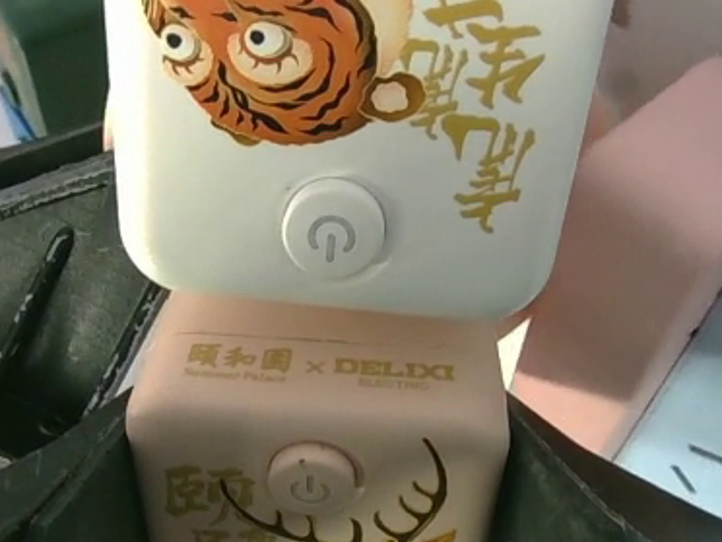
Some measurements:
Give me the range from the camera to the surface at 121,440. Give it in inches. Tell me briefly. It's 4.3 inches away.
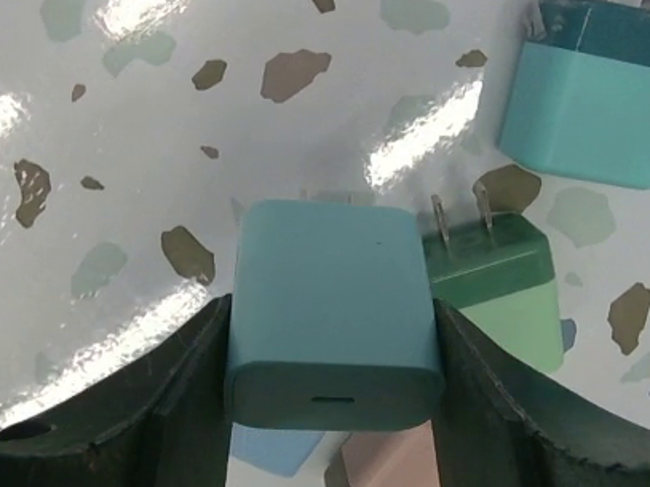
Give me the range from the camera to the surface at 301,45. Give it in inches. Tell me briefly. It's 6.7 inches away.
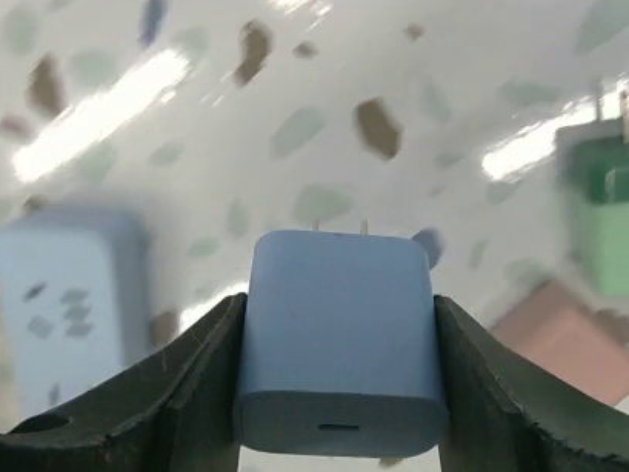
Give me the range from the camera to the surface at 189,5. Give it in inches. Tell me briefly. It's 7.6 inches away.
